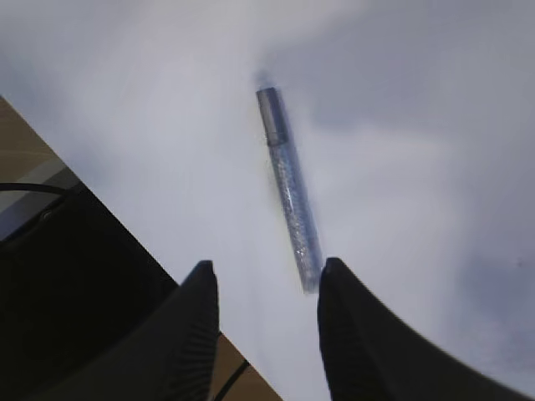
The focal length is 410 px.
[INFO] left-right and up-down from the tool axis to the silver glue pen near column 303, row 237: Right 0.03 m / down 0.06 m.
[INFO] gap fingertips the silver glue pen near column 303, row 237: 0.13 m.
